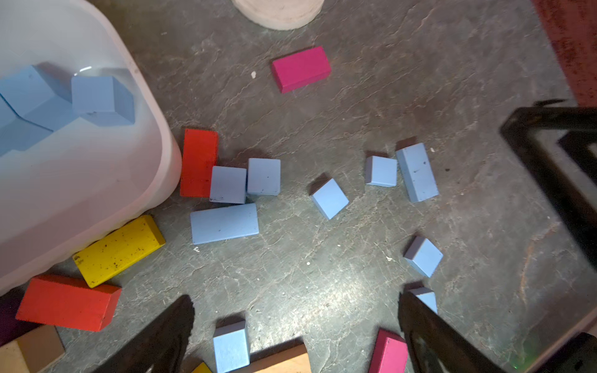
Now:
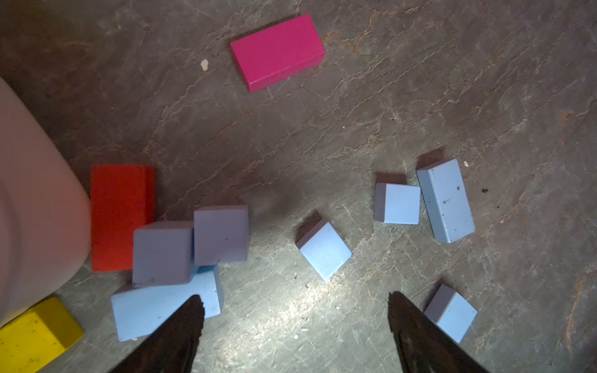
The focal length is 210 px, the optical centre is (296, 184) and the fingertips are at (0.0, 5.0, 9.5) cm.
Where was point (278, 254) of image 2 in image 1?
[297, 202]
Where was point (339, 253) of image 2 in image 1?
[339, 200]
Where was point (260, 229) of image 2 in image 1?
[285, 183]
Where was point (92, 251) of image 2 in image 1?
[180, 184]
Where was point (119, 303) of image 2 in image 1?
[195, 218]
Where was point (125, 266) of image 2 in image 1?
[201, 193]
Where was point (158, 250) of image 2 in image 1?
[227, 180]
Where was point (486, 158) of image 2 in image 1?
[447, 147]
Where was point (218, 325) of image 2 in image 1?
[254, 247]
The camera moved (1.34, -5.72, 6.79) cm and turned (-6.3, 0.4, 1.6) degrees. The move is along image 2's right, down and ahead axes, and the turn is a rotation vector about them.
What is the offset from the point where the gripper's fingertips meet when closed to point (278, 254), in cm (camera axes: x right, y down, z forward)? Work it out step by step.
In image 1: (297, 202)
Lens distortion: small
With the camera's turn undone = (297, 202) rotated by (6.3, -0.4, -1.6) degrees = (296, 179)
Parallax in y = 179 - 254 = -75 px
Pixels from centre = 179 - 184 = -5 px
Depth = (focal length × move down - pixels from centre × move ahead) / parallax = (210 × (-5.72) - (-5) × 6.79) / (-75) = (-1201.2 - (-33.95)) / (-75) = -1167.25 / (-75) = 15.6 cm
Right of the camera ≈ -1.3 cm
Down from the camera ≈ 4.8 cm
From the fingertips = (right, down, depth) - fingertips = (-1.3, 4.8, 15.6) - (0.0, 5.0, 9.5) = (-1.3, -0.2, 6.1) cm
Is that point where the fingertips would close? no
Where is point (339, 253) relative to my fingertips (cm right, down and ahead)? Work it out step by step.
In image 1: (339, 200)
Lens distortion: small
With the camera's turn undone = (339, 200) rotated by (6.3, -0.4, -1.6) degrees = (337, 176)
Parallax in y = 176 - 253 = -77 px
Pixels from centre = 176 - 184 = -8 px
Depth = (focal length × move down - pixels from centre × move ahead) / parallax = (210 × (-5.72) - (-8) × 6.79) / (-77) = (-1201.2 - (-54.32)) / (-77) = -1146.88 / (-77) = 14.9 cm
Right of the camera ≈ 3.1 cm
Down from the camera ≈ 4.6 cm
From the fingertips = (right, down, depth) - fingertips = (3.1, 4.6, 14.9) - (0.0, 5.0, 9.5) = (3.1, -0.4, 5.4) cm
Is that point where the fingertips would close? no
